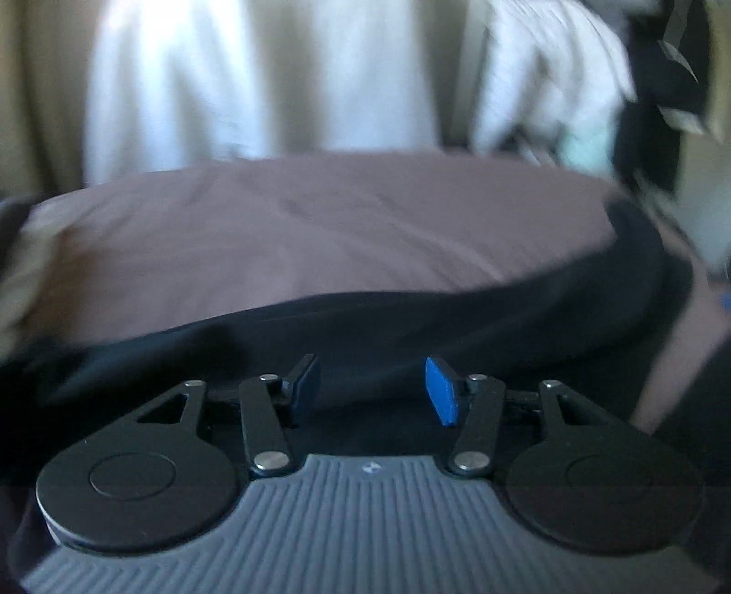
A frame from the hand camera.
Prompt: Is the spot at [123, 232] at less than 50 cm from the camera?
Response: Yes

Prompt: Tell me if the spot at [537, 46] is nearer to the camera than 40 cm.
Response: No

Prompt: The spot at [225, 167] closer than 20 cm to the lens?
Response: No

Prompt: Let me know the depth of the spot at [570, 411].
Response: About 8.1 cm.

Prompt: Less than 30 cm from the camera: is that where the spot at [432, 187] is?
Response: No

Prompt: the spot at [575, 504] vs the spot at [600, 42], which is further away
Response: Probably the spot at [600, 42].

